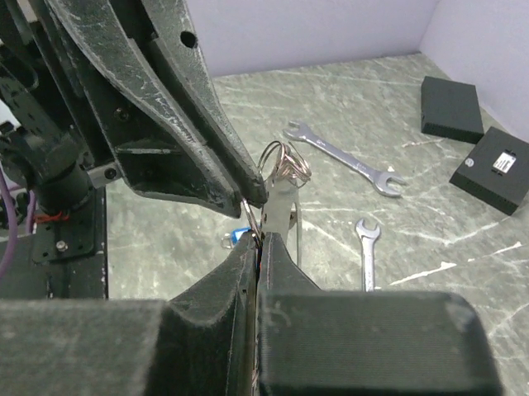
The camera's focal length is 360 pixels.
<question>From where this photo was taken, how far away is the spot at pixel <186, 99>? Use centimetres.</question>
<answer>approximately 14.9 centimeters</answer>
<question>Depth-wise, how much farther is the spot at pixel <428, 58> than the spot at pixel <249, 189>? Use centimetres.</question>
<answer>approximately 66.8 centimeters</answer>
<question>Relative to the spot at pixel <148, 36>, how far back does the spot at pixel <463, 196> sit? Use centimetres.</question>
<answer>approximately 38.1 centimeters</answer>
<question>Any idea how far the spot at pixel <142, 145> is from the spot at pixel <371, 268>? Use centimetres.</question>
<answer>approximately 36.2 centimeters</answer>
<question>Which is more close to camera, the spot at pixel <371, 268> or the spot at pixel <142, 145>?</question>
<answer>the spot at pixel <142, 145></answer>
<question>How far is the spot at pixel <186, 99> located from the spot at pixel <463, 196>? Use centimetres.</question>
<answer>approximately 51.9 centimeters</answer>
